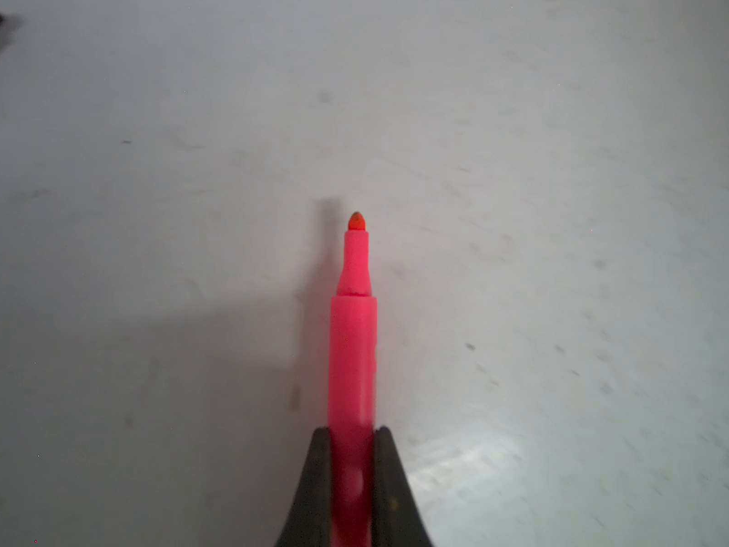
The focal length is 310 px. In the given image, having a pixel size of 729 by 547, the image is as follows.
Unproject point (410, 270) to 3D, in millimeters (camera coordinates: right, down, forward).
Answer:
(17, -1, 119)

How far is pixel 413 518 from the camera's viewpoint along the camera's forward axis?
6.3 cm

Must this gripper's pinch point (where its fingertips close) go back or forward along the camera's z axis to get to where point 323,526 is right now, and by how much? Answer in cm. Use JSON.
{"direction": "back", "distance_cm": 3.2}

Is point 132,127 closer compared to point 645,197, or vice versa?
point 132,127

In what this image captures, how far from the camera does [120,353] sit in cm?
9.5

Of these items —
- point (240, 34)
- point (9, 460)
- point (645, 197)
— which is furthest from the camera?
point (645, 197)

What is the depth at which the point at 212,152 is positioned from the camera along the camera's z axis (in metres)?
0.108

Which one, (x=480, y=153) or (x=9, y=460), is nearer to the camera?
(x=9, y=460)

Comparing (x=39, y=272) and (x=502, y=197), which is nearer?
(x=39, y=272)

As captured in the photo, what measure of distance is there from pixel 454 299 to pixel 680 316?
11.0 cm

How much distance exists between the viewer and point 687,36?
0.170 meters

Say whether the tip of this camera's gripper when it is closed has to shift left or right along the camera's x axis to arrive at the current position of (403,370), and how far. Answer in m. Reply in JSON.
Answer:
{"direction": "right", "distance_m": 0.019}

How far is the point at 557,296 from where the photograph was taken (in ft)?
0.434

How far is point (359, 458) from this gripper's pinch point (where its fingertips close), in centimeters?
0.9

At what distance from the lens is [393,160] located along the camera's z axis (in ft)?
0.404

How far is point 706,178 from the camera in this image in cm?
16.0

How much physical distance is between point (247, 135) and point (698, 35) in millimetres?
243

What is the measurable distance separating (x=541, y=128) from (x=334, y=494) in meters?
0.157

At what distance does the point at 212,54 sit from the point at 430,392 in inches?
5.67

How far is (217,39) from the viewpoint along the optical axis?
11.3 cm

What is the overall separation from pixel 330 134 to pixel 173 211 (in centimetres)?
6.3

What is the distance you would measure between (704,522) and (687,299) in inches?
3.37

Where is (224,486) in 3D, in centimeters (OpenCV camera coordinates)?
(-4.5, 6.4, 9.8)

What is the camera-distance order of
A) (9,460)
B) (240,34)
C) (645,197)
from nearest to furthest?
(9,460), (240,34), (645,197)

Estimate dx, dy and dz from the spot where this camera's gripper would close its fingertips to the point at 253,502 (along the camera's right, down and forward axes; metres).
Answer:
(-0.031, 0.021, 0.005)

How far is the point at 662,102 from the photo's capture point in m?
0.160

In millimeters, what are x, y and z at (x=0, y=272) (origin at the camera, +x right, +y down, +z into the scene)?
(-113, 0, 90)
